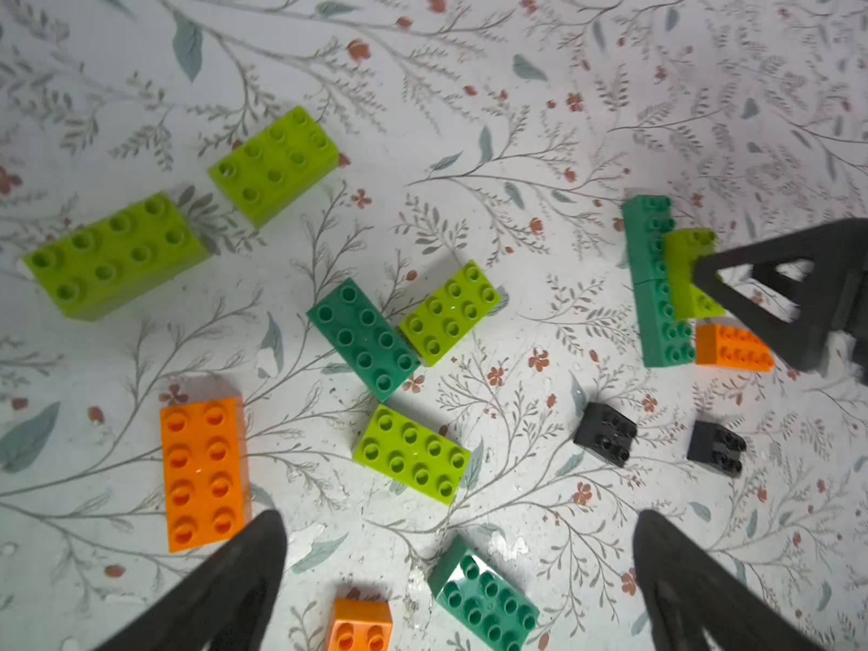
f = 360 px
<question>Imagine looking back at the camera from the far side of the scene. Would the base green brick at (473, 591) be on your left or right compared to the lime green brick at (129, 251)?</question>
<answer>left</answer>
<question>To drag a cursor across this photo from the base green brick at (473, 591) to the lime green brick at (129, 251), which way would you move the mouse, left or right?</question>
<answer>left</answer>
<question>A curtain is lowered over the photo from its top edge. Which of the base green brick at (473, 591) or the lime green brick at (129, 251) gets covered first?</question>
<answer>the lime green brick</answer>
